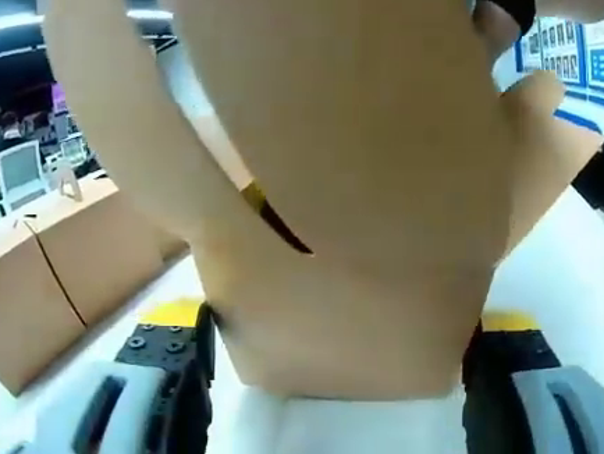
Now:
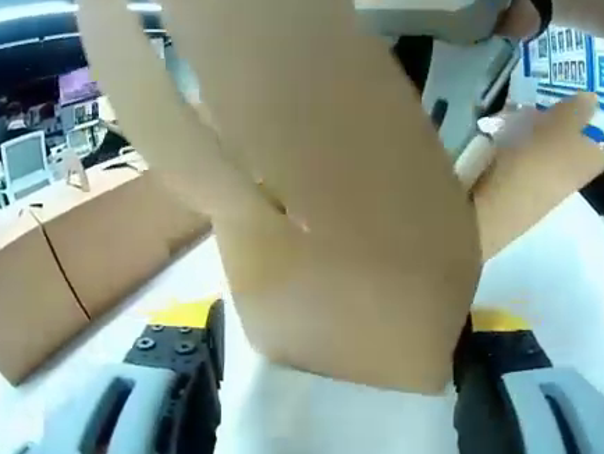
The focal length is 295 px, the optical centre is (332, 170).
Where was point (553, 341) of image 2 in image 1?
[555, 339]
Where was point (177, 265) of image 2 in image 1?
[171, 271]
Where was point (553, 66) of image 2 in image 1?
[545, 61]
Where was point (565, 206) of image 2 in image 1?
[561, 203]
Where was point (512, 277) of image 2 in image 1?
[510, 276]
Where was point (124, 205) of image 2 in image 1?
[117, 213]
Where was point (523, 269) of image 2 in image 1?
[521, 267]
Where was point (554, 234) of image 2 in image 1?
[551, 231]
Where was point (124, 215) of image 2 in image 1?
[117, 223]
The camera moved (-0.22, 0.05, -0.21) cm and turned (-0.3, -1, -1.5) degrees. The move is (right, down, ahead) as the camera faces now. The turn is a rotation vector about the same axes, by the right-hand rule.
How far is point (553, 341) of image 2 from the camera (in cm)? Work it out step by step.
Same point in image 1: (555, 339)
Lens distortion: too large to triangulate
Depth ≈ 10.4 cm
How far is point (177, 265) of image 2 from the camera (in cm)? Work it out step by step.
Same point in image 1: (171, 271)
Lens distortion: too large to triangulate
Depth ≈ 21.7 cm
